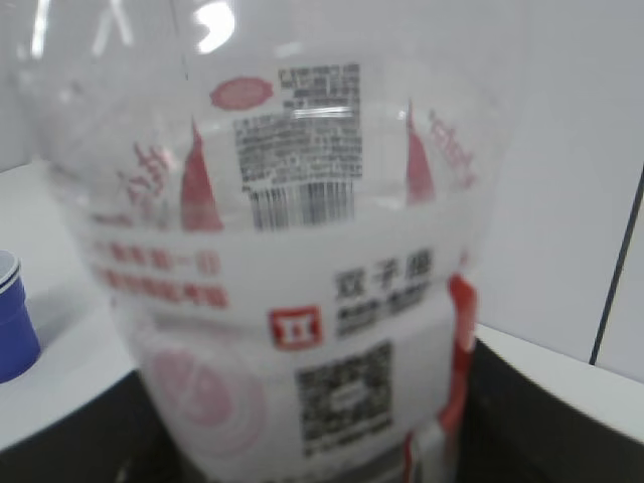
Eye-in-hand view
- How far away from the viewer does the point at <592, 195> sit?
- ~12.3 in
- Check: the cup at <12, 322> nearer than 25 in to camera?
- yes
- Along the viewing direction, how far away is the point at <562, 173>?
- ~12.4 in
- i need the depth for the point at <33, 317>
- ~17.8 in
- Find the distance between the point at <72, 265> and the camera.
- ~20.7 in
